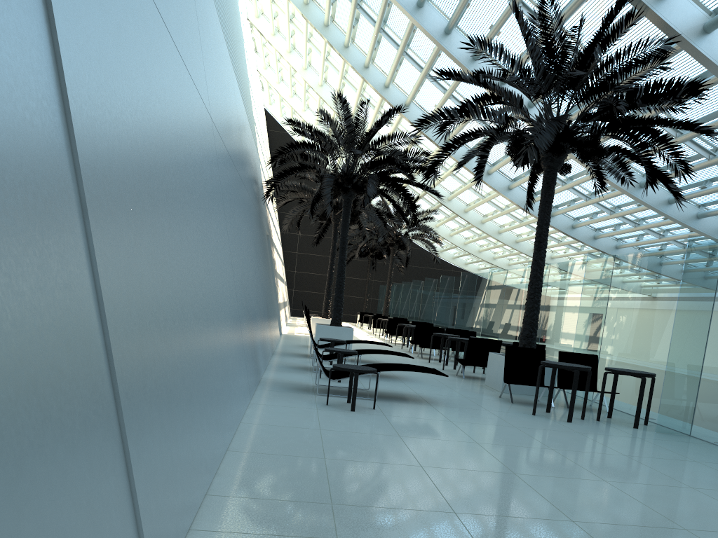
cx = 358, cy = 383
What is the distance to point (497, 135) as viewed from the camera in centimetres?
1014

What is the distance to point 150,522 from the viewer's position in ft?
8.47

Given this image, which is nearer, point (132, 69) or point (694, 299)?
point (132, 69)

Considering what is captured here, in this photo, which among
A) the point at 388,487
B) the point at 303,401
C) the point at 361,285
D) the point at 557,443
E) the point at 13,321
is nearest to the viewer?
the point at 13,321

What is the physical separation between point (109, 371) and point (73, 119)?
0.94m

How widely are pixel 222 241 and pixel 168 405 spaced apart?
3.78m

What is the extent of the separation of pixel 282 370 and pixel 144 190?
7634 mm

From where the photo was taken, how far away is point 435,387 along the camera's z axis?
1067 centimetres

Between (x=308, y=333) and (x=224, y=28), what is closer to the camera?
(x=224, y=28)

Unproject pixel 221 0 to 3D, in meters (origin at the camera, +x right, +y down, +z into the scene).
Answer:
(-2.55, -7.12, 11.38)

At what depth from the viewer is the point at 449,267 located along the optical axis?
4157cm

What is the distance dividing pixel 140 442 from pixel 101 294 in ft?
2.12

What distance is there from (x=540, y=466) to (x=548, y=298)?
8.72 metres

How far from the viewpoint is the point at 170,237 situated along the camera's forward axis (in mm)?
3752

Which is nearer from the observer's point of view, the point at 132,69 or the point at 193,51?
the point at 132,69

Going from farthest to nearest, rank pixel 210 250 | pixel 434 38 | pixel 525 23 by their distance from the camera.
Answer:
pixel 434 38 → pixel 525 23 → pixel 210 250

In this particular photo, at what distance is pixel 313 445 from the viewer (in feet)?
18.0

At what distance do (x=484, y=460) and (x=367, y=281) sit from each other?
33.2 metres

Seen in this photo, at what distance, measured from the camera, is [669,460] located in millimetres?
6541

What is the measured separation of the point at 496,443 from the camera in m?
6.48

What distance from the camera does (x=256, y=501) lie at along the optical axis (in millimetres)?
3860

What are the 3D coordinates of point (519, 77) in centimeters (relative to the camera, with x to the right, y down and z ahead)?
(244, -465, 931)

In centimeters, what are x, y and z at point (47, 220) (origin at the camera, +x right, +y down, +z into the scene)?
(-99, -52, 194)
